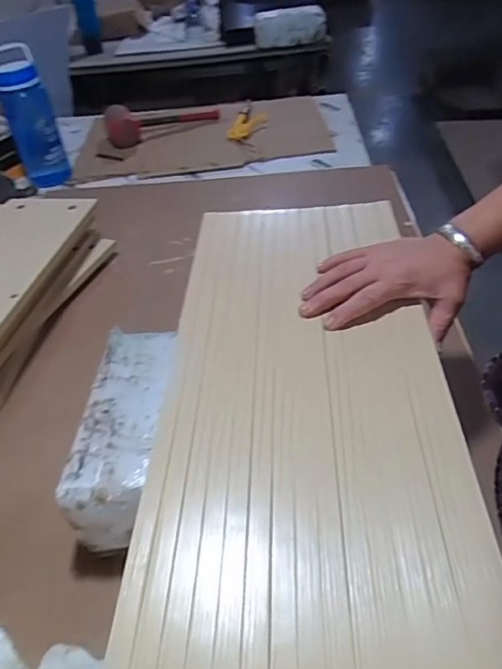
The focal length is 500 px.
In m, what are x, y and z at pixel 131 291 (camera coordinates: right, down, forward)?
(-0.199, -0.072, 0.816)

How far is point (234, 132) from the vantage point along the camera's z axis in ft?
4.340

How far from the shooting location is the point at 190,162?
1221 millimetres

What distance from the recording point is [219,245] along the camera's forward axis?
2.084 ft

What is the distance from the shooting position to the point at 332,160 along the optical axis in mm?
1171

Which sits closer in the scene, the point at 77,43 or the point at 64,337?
the point at 64,337

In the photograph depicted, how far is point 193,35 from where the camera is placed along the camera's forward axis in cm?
244.2

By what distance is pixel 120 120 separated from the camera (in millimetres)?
1391

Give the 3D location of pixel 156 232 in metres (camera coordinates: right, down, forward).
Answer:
(-0.181, -0.194, 0.936)

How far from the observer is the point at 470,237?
50.0 centimetres

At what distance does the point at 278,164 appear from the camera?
118.7 cm

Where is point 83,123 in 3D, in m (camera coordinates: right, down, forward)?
(-0.530, -0.668, 1.536)

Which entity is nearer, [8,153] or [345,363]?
[345,363]

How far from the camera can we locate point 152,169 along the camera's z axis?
1.215 metres

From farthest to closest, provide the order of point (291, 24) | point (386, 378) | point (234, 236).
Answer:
1. point (291, 24)
2. point (234, 236)
3. point (386, 378)

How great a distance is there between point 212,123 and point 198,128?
0.061 metres

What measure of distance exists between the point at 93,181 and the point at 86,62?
1.319 metres

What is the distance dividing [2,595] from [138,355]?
27.9cm

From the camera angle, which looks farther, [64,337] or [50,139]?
[50,139]

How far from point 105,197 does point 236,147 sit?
0.395m

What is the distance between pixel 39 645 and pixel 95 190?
3.035 ft

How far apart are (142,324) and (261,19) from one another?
5.683ft

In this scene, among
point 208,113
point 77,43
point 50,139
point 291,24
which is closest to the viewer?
point 50,139
